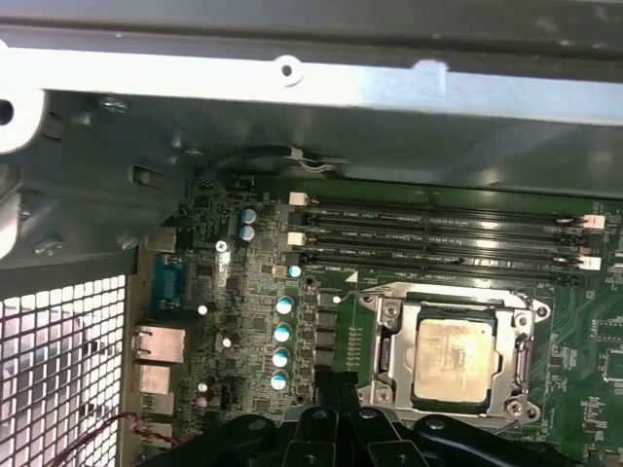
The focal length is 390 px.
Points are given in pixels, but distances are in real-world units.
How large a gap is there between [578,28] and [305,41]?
1.65 inches

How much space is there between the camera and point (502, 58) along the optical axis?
0.061m

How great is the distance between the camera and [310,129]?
0.436ft

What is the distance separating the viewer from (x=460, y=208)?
0.207 meters

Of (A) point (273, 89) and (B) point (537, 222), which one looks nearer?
(A) point (273, 89)

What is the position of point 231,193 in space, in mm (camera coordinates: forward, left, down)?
(213, 43, -25)

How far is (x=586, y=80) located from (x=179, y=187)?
143 mm

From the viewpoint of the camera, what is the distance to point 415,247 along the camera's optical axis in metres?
0.208

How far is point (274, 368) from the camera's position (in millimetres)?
214

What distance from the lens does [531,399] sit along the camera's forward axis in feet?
0.685

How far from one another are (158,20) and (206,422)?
0.680 feet

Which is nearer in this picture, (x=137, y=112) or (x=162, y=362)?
(x=137, y=112)

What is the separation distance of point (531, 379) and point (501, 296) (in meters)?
0.050

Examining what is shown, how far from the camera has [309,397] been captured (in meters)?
0.212

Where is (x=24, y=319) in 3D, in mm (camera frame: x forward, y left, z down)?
(120, 89, 26)

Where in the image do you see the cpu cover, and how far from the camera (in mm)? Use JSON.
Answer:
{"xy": [386, 351], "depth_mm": 206}

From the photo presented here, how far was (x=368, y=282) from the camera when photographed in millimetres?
211

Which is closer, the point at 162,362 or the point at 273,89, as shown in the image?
the point at 273,89
